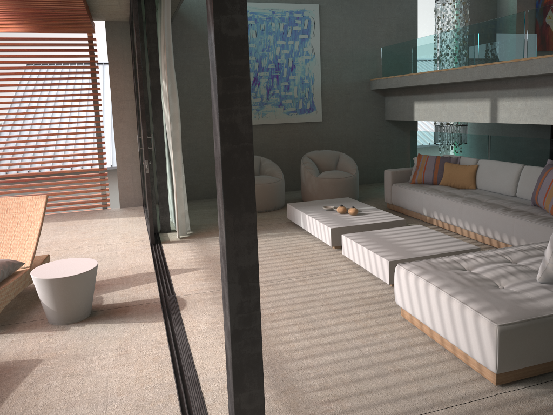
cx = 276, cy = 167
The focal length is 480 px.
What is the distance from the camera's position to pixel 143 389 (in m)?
2.69

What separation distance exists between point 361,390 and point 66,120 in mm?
11299

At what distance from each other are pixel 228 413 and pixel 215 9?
1.95 meters

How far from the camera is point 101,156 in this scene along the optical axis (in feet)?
25.3

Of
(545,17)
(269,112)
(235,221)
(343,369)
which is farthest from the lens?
(269,112)

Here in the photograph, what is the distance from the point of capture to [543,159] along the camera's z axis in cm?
628

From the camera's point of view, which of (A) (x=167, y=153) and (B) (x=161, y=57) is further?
(A) (x=167, y=153)

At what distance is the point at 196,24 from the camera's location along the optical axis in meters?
7.83

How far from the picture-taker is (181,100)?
789 centimetres

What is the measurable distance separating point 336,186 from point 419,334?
4.09 m

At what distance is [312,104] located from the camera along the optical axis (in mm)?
8557

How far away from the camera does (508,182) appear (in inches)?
219

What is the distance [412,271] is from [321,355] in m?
0.83

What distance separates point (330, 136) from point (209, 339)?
6.00 meters

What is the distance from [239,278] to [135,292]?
271 cm

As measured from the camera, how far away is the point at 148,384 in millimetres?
2738

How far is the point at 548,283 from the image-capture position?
293cm

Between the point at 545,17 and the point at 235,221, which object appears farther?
the point at 545,17

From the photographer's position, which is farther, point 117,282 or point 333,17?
point 333,17

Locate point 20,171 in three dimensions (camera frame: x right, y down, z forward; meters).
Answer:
(-5.32, 0.09, 9.91)

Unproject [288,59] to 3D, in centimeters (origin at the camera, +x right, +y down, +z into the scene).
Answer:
(21, -188, 833)

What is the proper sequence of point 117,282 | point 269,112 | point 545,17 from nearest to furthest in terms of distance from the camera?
point 117,282 → point 545,17 → point 269,112

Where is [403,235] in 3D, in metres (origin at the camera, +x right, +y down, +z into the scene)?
(1.23, 0.66, 4.62)
